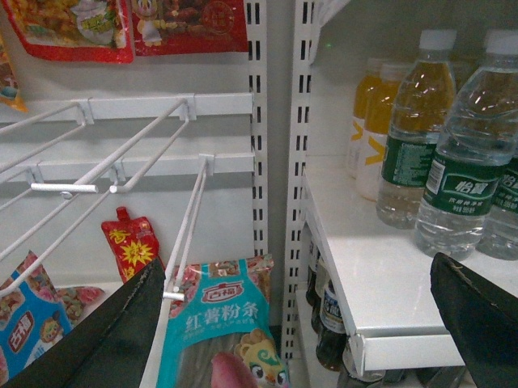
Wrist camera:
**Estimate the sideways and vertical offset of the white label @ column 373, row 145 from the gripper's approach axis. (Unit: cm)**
Right by 13.6 centimeters; down by 8.6 centimeters

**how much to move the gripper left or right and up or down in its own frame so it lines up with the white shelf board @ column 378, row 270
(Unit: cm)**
Right by 11.2 centimeters; down by 17.1 centimeters

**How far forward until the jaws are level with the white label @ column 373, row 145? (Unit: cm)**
Approximately 34.1 centimeters

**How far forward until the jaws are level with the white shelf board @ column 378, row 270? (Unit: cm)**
Approximately 18.9 centimeters

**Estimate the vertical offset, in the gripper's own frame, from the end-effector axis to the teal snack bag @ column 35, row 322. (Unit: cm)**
Down by 25.3 centimeters

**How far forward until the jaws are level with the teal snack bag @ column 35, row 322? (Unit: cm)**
Approximately 18.9 centimeters

